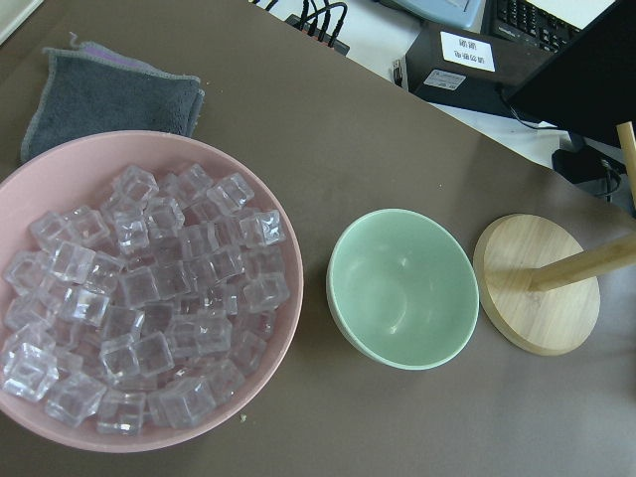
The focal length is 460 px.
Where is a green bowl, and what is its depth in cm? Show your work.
Location: (402, 295)
Edges: (402, 210), (402, 368)
Span in the image = 368 - 210 = 158 px
Actual span ≈ 13.2 cm
Depth = focal length * actual span / span in the image = 460 * 13.2 / 158 = 38.4 cm
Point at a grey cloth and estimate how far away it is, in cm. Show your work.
Location: (100, 89)
Edges: (39, 104), (199, 80)
Span in the image = sqrt((199 - 39)^2 + (104 - 80)^2) = 162 px
Actual span ≈ 13.6 cm
Depth = focal length * actual span / span in the image = 460 * 13.6 / 162 = 38.6 cm
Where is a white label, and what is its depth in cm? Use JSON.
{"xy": [462, 50], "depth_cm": 62.8}
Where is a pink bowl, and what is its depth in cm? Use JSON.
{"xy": [63, 179], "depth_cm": 30.6}
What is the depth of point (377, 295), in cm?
41.3
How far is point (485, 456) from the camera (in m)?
0.405
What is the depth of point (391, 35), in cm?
68.9
